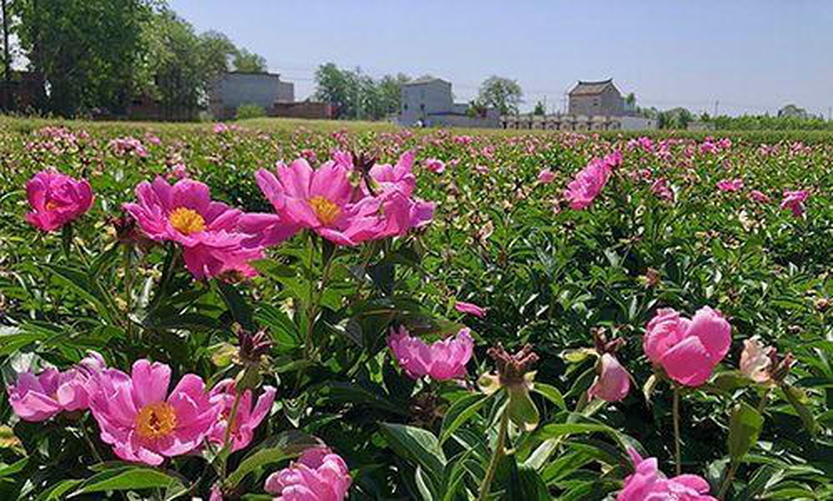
What's the depth of the pink peony flower near <196, 226> in this frame? Report lengths in cm.
around 99.4 cm

Say the depth of point <7, 344>. Report lengths in cm.
around 99.5 cm

Estimate the distance that separates point <197, 418> and the pink peony flower near <196, 226>. Report lengths in cm.
around 15.8 cm

How far apart are point <7, 344> and point <286, 209> in real space, point to point? Report lengths in cm.
around 25.7 cm

